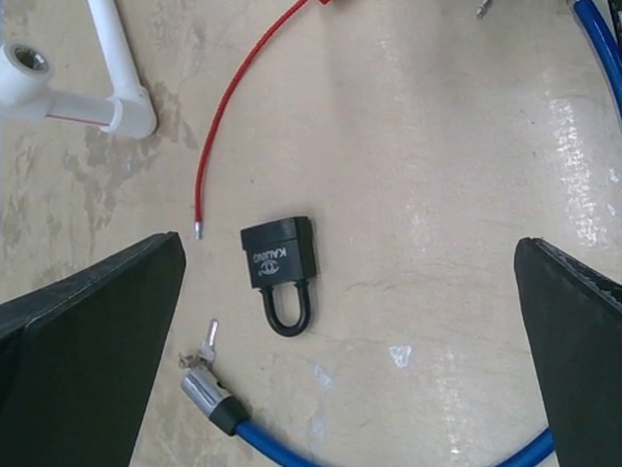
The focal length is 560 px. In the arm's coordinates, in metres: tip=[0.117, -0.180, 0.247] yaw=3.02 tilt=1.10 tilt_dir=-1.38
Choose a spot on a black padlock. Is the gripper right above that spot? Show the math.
Black padlock: pixel (277, 242)
Spot straight below the gripper: (554, 253)
Offset right in the image ≈ -0.199 m
Offset up in the image ≈ 0.008 m
Image right, in the arm's axes = (cos(yaw), sin(yaw)) = (cos(3.02), sin(3.02)) = (-0.993, 0.121)
Image up, in the arm's axes = (-sin(yaw), cos(yaw)) = (-0.121, -0.993)
Move = offset right · image right + offset up · image up = -0.199 · (-0.993, 0.121) + 0.008 · (-0.121, -0.993) = (0.197, -0.032) m
New position = tip + move = (0.117, -0.180) + (0.197, -0.032) = (0.314, -0.212) m
Length of the move = √(0.197² + (-0.032)²) = 0.200 m
Lined up (within 0.02 m)? 0.200 ≥ 0.02, so no
